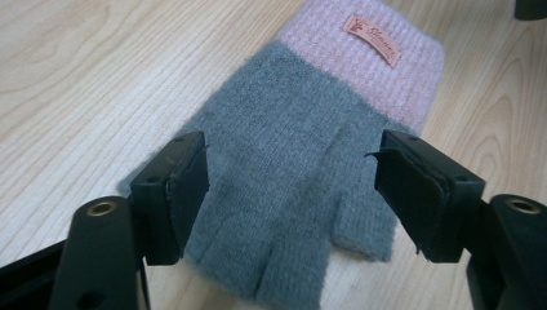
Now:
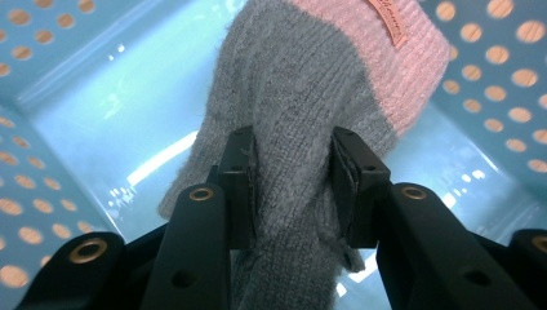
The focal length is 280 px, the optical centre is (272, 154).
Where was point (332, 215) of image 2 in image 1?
moved
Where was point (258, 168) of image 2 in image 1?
moved
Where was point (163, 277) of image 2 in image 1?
on the gripper
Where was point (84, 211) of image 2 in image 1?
out of view
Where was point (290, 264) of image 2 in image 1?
moved
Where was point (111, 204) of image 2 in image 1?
out of view
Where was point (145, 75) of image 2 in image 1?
out of view
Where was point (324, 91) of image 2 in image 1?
moved
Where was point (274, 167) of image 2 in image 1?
moved
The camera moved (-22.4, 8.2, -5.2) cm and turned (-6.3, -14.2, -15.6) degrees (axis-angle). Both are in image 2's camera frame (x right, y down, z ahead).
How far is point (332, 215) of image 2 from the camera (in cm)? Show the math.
In image 1: it moved, so can't triangulate
Depth by eye ≈ 9.6 cm
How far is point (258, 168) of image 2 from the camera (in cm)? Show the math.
In image 1: it moved, so can't triangulate
Depth by eye ≈ 9.7 cm
